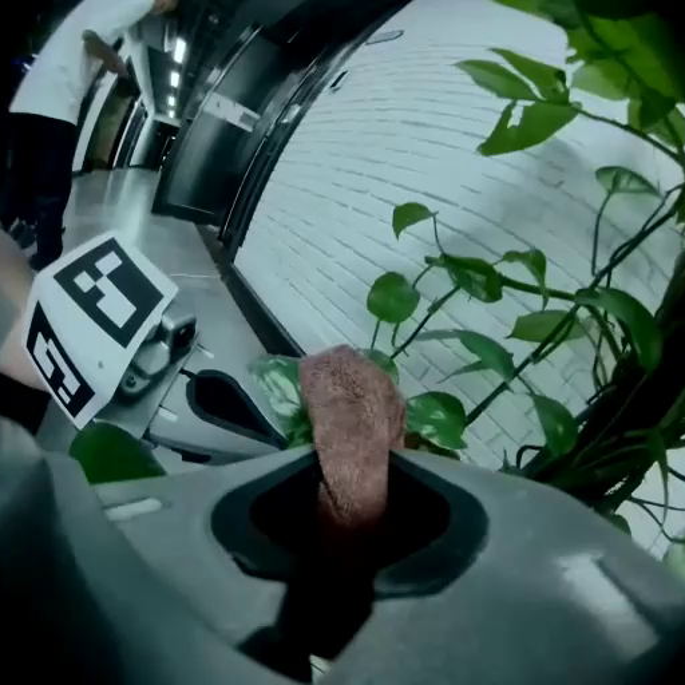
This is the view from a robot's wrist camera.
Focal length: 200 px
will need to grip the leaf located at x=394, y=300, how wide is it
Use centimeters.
4 cm
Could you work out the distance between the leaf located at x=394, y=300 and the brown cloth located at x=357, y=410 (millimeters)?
The distance is about 115 mm.
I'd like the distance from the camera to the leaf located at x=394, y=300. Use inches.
The leaf located at x=394, y=300 sits about 7 in away.
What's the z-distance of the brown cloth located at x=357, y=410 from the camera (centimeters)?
Around 9 cm.
